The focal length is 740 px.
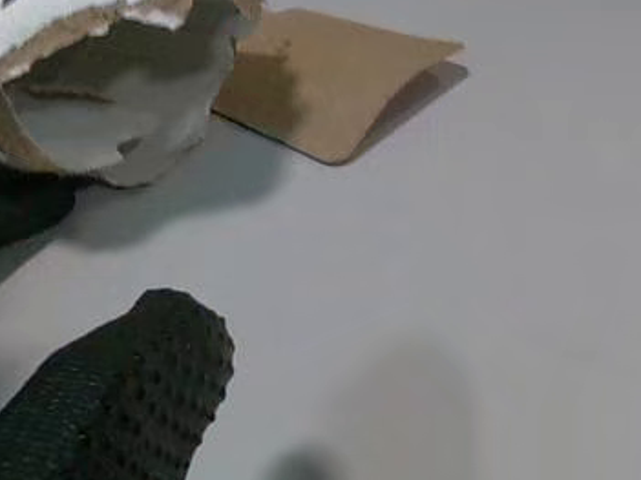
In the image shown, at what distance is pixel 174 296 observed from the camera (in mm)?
94

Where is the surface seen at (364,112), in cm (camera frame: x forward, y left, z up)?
(21.5, -1.3, 3.7)

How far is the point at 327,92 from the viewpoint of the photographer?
8.78 inches

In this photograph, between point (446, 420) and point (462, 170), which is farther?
point (462, 170)

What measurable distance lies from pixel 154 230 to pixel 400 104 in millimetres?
80

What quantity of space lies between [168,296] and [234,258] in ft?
0.279

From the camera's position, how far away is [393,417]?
144 mm

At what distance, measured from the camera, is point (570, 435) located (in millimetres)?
137

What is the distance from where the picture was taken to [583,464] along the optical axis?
0.433 feet

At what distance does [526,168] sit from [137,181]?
0.333 ft

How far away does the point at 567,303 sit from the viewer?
0.159 meters

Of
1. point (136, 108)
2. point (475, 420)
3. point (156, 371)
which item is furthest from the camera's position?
point (136, 108)

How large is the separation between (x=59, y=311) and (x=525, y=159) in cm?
12.1

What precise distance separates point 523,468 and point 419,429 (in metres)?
0.021

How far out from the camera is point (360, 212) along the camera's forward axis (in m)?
0.187

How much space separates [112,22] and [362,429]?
0.354 feet

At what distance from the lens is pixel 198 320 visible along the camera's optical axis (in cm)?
9.1

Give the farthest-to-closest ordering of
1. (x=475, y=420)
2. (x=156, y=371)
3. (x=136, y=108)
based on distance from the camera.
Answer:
1. (x=136, y=108)
2. (x=475, y=420)
3. (x=156, y=371)

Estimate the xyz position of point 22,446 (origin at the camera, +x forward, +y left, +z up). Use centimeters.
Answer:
(6.5, 2.5, -1.7)

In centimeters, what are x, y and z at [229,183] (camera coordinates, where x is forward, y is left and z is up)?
(19.9, 2.4, 1.5)

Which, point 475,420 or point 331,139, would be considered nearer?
point 475,420

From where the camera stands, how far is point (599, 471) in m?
0.130

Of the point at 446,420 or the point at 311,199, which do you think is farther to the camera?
the point at 311,199
